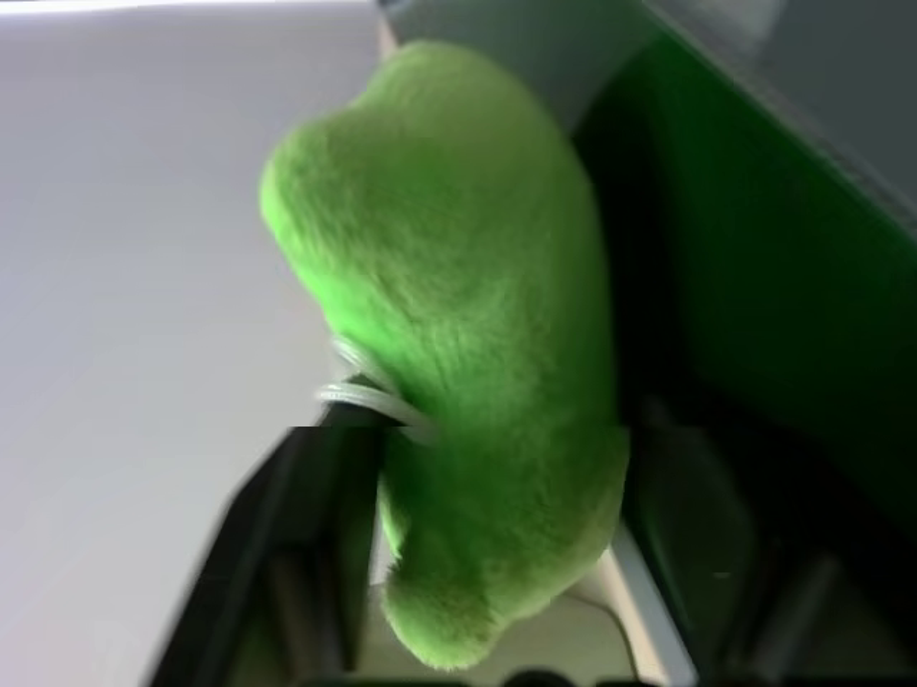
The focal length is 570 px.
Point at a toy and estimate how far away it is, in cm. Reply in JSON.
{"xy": [431, 211], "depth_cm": 7.0}
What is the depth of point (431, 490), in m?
0.09
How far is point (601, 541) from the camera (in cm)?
9.0
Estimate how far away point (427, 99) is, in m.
0.07
